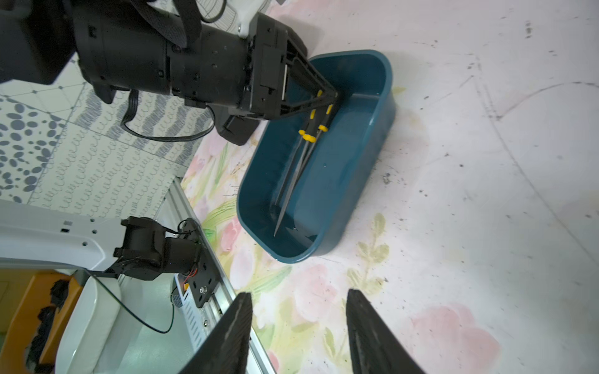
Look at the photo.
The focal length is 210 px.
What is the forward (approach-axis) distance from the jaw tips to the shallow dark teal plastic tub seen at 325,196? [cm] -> 19.3 cm
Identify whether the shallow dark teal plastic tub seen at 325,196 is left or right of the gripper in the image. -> Right
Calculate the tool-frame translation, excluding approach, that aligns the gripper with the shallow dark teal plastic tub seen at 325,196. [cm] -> Right by 3.9 cm and down by 5.9 cm
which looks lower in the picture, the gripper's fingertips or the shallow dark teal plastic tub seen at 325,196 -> The gripper's fingertips
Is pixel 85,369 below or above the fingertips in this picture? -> Below
